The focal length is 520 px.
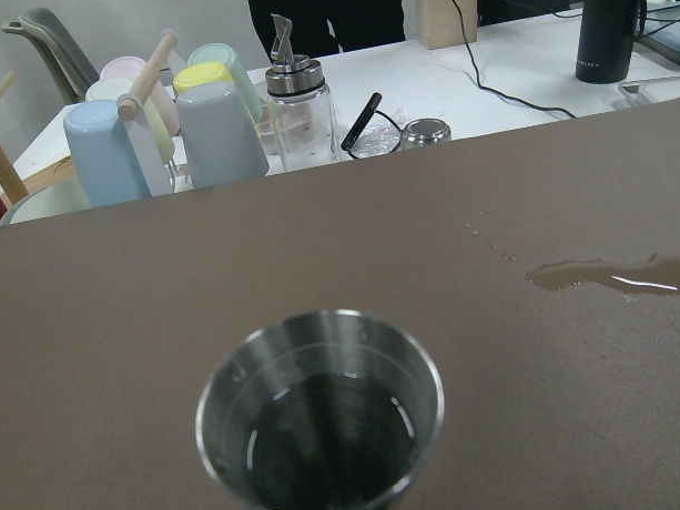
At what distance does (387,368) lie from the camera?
117 millimetres

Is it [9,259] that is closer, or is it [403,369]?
[403,369]

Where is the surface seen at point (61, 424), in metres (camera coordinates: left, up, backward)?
(0.137, -0.083, -0.252)

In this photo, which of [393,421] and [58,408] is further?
[58,408]

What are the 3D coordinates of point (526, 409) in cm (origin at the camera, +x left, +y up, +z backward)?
(-8.0, -6.7, -22.2)

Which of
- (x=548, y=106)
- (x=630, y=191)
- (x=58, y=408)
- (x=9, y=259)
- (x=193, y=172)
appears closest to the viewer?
(x=58, y=408)

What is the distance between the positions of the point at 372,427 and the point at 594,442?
0.408 feet

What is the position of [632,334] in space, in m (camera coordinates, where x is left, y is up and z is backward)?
(-0.139, -0.038, -0.245)

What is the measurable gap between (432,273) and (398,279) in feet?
0.066

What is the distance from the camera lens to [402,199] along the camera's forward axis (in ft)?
1.221

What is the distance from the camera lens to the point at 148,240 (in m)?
0.377

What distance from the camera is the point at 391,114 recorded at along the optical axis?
29.99 inches

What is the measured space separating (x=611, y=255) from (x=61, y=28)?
57.68 inches

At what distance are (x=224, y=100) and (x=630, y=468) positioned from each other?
0.387m

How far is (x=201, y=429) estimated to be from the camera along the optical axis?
9.9cm

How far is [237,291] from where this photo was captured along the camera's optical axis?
0.316 metres

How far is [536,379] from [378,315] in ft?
0.281

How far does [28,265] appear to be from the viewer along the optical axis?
1.223 ft

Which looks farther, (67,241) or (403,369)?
(67,241)

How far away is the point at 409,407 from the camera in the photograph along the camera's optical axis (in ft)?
0.389

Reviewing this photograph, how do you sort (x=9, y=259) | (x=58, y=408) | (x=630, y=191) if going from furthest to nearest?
1. (x=9, y=259)
2. (x=630, y=191)
3. (x=58, y=408)

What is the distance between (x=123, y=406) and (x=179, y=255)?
12.4 cm

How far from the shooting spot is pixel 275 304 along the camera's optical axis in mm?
300
